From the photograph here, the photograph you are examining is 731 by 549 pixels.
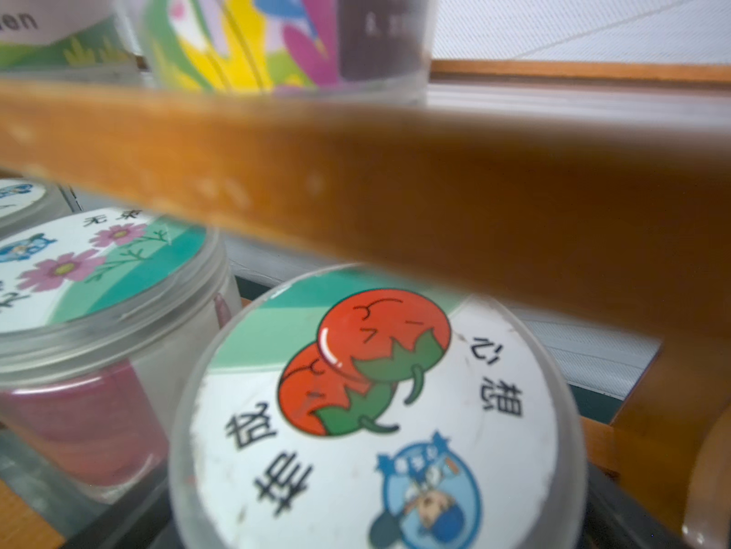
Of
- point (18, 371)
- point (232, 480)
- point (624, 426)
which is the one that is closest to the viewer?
point (232, 480)

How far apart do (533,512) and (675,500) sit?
10.4 cm

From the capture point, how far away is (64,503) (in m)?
0.125

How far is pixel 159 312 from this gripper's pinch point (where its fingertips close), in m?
0.076

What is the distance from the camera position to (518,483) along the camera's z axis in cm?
5.5

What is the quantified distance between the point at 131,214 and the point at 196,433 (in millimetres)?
106

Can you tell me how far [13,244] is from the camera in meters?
0.112

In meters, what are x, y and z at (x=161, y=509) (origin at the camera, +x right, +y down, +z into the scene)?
(-0.045, 0.048, 0.069)

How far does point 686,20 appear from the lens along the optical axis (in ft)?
0.692

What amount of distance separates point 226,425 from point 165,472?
28 mm

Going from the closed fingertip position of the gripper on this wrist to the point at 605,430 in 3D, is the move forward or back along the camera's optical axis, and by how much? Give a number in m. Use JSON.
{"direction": "forward", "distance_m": 0.055}

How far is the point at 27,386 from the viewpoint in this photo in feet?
0.292

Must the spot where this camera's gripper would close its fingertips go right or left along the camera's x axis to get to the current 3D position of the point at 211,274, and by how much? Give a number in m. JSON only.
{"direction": "left", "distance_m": 0.056}

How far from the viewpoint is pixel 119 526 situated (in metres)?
0.063

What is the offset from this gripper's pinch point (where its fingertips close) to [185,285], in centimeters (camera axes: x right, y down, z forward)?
(-6.1, -4.5, 0.6)

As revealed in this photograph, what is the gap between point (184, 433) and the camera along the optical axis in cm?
6.5

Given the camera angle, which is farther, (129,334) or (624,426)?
(624,426)

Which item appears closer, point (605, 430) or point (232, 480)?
point (232, 480)

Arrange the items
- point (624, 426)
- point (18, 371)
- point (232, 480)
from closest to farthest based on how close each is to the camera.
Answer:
1. point (232, 480)
2. point (18, 371)
3. point (624, 426)

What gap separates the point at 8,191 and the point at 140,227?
93 millimetres

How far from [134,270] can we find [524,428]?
0.119 meters

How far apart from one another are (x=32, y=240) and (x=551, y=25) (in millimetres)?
351

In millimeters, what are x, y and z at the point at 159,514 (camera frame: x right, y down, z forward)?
(-45, 48, 69)

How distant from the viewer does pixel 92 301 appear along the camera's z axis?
0.092 metres

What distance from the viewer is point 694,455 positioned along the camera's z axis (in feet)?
0.337

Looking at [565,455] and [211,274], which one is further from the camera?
[211,274]

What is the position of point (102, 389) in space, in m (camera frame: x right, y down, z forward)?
(-0.082, 0.033, 0.097)
